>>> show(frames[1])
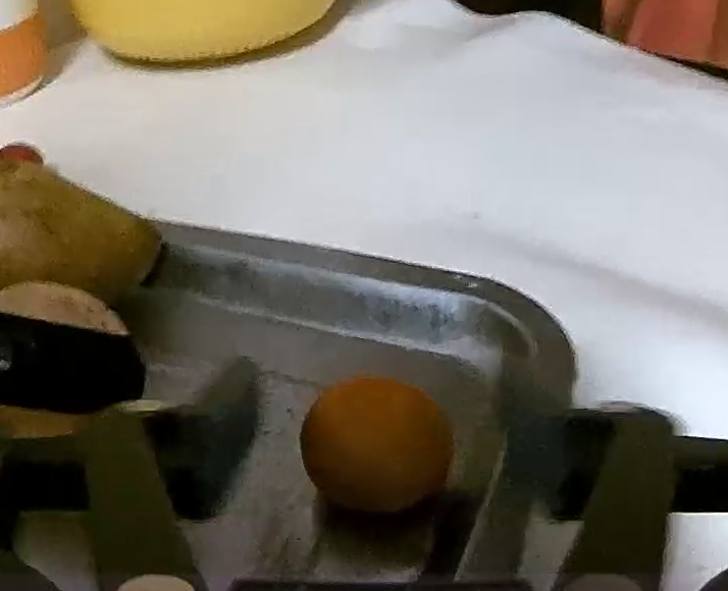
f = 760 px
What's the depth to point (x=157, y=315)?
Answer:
234 millimetres
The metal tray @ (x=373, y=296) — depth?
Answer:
223 millimetres
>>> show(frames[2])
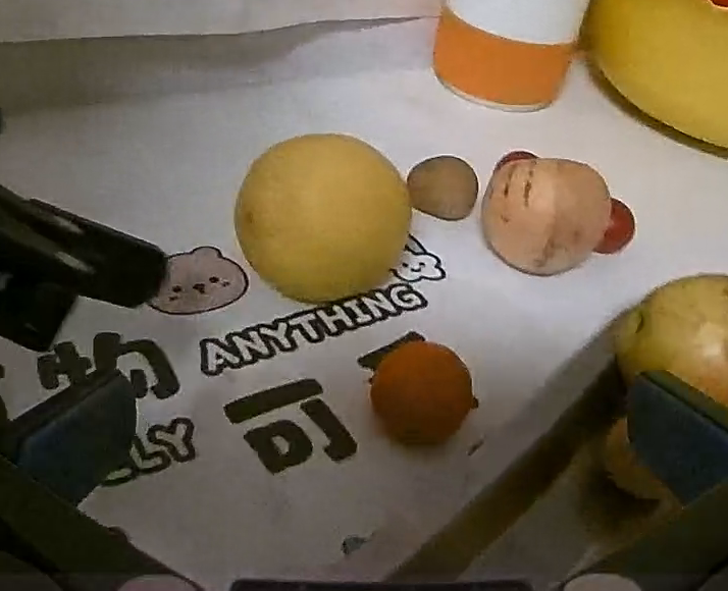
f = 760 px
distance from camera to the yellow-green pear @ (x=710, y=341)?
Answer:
216 millimetres
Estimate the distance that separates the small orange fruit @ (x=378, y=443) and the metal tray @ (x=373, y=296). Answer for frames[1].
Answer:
89 millimetres
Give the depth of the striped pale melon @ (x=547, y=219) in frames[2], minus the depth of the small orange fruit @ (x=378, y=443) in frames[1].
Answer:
136 millimetres
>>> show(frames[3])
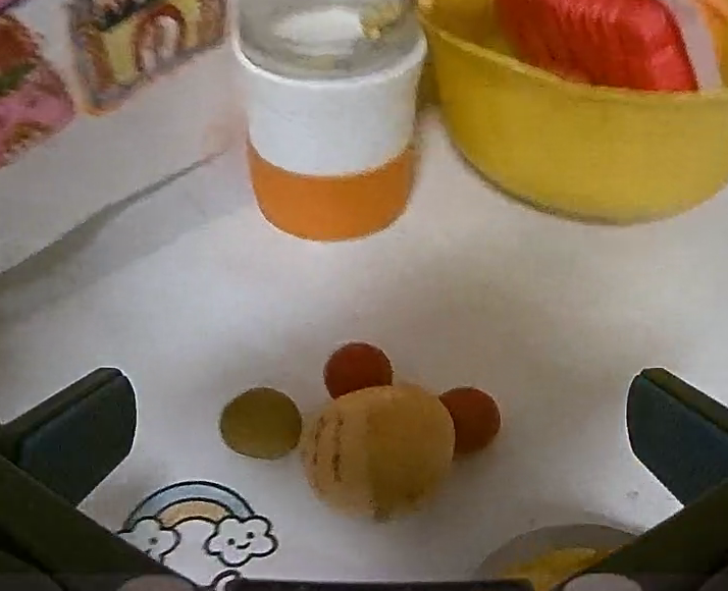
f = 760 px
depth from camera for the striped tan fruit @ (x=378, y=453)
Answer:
230 millimetres
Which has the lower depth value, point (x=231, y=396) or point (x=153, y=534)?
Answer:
point (x=153, y=534)
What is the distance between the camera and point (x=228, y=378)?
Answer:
305 millimetres
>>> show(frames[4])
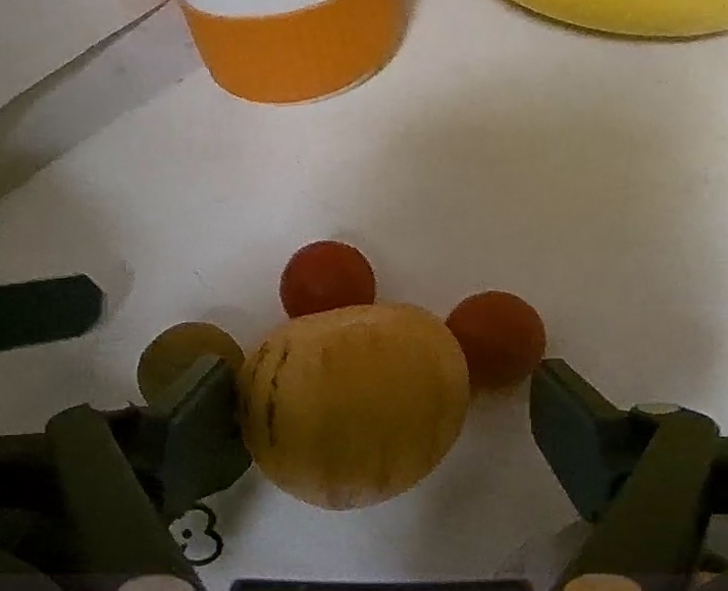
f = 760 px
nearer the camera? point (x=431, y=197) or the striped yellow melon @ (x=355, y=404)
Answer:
the striped yellow melon @ (x=355, y=404)
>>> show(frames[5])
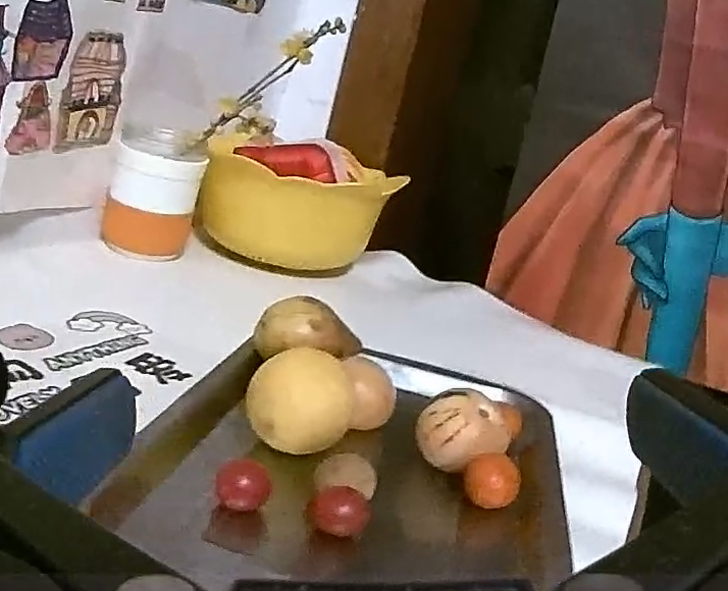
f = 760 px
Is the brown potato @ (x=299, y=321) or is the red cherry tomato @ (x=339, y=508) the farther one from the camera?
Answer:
the brown potato
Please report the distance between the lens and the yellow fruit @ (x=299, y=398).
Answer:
381 millimetres
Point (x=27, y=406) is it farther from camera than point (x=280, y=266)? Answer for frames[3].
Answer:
no
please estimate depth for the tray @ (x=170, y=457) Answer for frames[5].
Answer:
354 millimetres
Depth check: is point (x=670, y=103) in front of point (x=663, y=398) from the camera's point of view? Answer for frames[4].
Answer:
no
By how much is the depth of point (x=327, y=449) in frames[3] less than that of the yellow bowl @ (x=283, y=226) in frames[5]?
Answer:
445 millimetres
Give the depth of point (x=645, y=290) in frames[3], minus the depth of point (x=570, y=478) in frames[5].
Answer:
-99 millimetres
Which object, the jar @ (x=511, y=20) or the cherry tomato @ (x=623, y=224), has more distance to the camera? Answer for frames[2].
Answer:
the jar
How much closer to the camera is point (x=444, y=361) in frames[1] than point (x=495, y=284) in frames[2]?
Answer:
85 millimetres
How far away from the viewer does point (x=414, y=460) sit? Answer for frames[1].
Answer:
140 millimetres
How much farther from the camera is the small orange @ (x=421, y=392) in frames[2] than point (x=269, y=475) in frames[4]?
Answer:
79 millimetres
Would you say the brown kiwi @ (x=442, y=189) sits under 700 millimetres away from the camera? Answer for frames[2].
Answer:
yes
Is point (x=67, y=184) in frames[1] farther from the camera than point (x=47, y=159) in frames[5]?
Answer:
no
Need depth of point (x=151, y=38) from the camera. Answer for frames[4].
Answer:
277 millimetres
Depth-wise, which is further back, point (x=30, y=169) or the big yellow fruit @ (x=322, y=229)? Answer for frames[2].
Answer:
point (x=30, y=169)
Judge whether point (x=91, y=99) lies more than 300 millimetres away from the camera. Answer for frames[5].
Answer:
yes
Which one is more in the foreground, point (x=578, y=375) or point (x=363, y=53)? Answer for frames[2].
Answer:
point (x=578, y=375)
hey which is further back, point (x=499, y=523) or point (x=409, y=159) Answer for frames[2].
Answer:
point (x=409, y=159)
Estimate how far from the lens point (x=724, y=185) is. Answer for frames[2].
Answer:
391 millimetres
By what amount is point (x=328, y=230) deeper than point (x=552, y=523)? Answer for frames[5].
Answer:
335 millimetres
